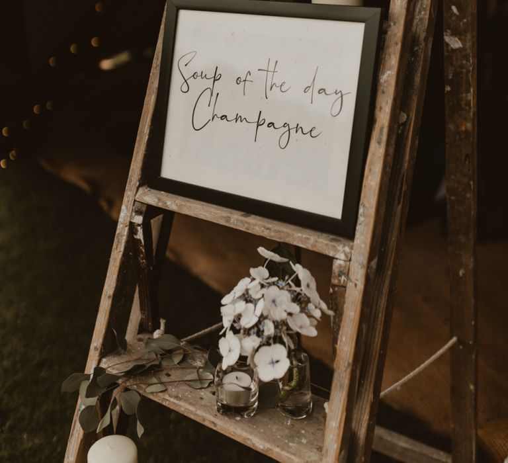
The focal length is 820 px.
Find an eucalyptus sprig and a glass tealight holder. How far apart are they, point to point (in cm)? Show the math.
Eucalyptus sprig: at (135, 376), depth ≈ 114.0 cm
Glass tealight holder: at (237, 389), depth ≈ 107.2 cm
Difference in the image plane ≈ 14.2 cm
Depth difference = 114.0 − 107.2 = 6.8 cm
Total distance = √(difference in the image plane² + depth difference²) = √(14.2² + 6.8²) = 15.7 cm
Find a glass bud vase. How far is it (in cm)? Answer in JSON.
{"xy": [296, 387], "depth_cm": 110.0}
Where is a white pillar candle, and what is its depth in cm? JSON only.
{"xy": [113, 450], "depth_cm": 113.0}
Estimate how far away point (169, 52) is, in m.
1.093
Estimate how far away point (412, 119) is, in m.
0.988
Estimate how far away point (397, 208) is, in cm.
100.5
